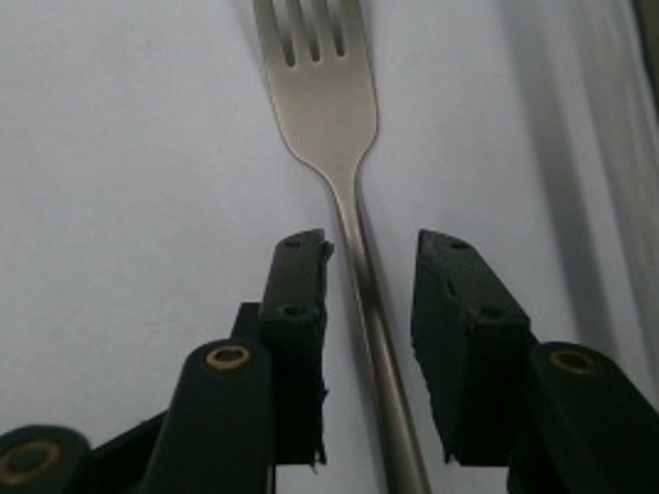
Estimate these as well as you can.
Along the viewing direction, how far away is the spot at 266,264? [millimetres] 125 mm
Find a fork. Give the pixel, then the depth in millimetres. 325,97, 122 mm
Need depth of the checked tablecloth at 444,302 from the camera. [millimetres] The camera can't see the checked tablecloth from here.
